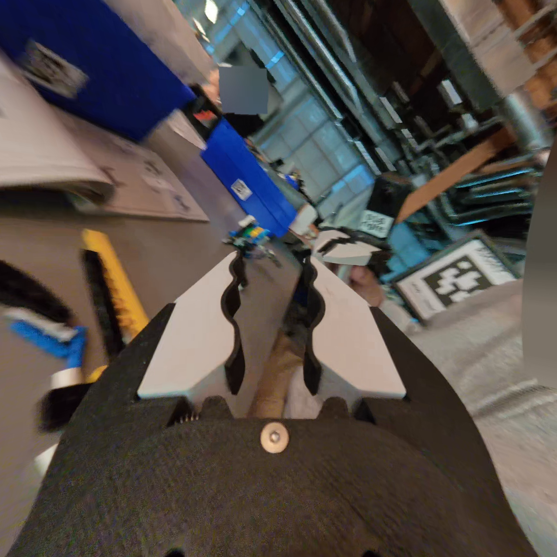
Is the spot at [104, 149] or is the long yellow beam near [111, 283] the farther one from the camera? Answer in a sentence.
Measured from the camera, the farther of the spot at [104, 149] and the long yellow beam near [111, 283] is the spot at [104, 149].
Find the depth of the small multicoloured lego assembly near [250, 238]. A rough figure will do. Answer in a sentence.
From the lens, the small multicoloured lego assembly near [250, 238] is about 0.37 m away.
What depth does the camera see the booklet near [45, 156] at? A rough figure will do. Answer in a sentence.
The booklet near [45, 156] lies at roughly 0.14 m from the camera.
